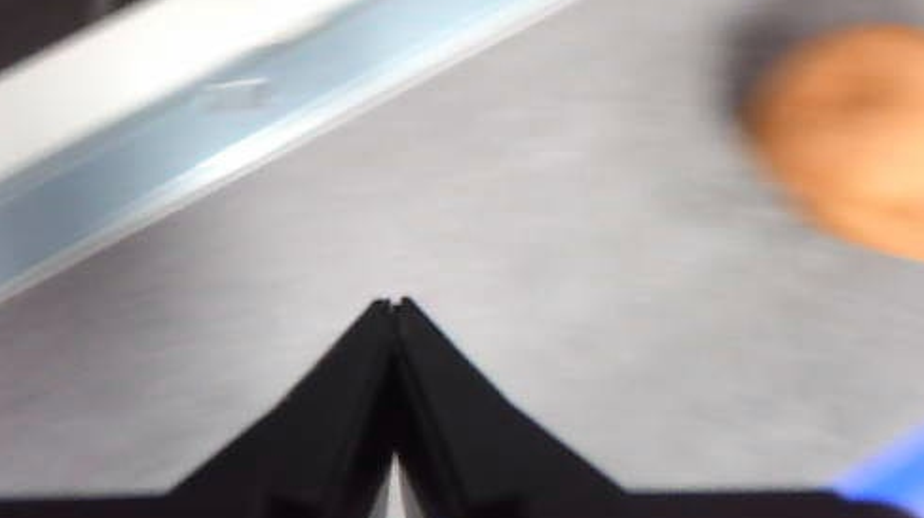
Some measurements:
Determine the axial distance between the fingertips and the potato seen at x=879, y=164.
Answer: About 4.8 inches along the axis.
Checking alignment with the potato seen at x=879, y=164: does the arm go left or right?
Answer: That's right.
